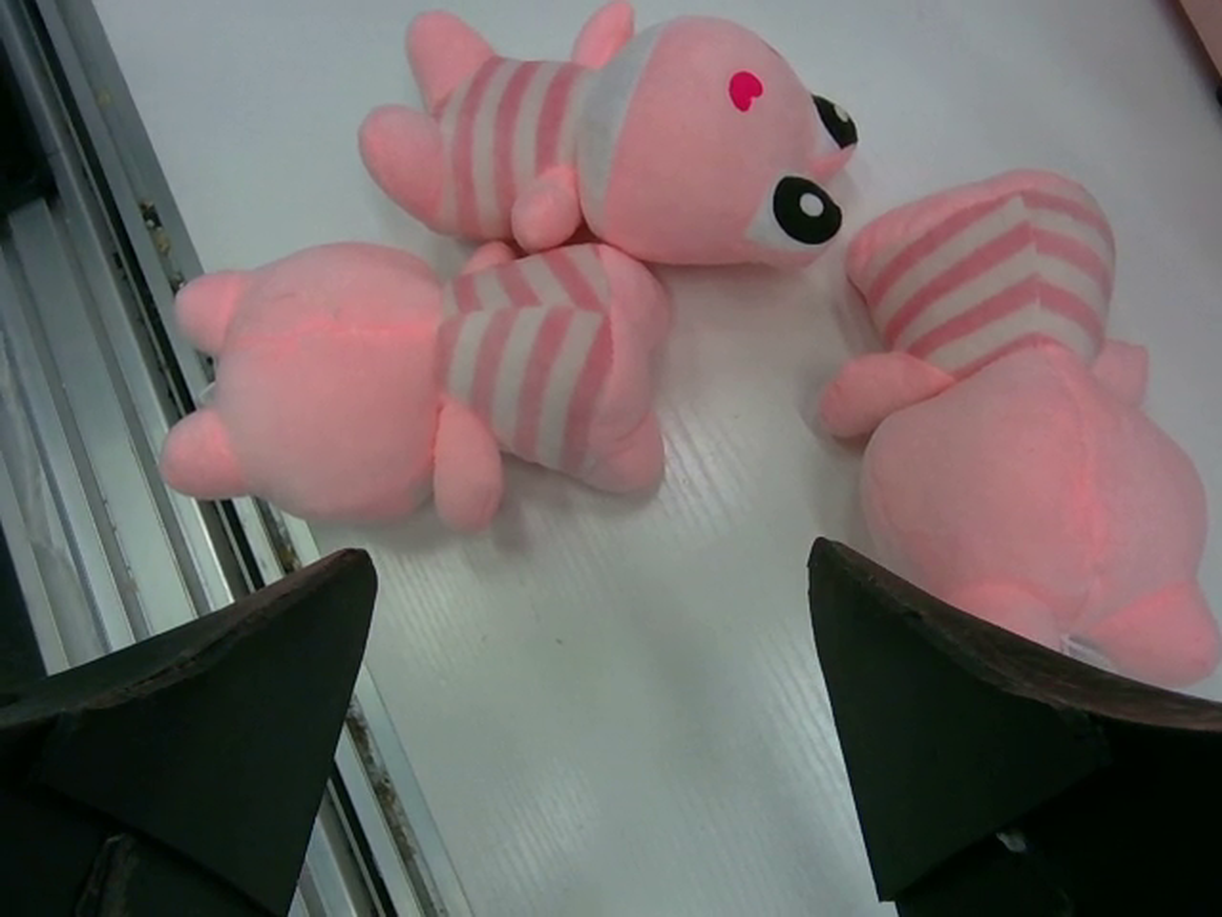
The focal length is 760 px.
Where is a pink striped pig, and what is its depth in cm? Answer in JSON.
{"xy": [676, 142], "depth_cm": 27.1}
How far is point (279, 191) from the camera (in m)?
0.379
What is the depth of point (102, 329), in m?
0.374
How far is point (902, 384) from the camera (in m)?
0.280
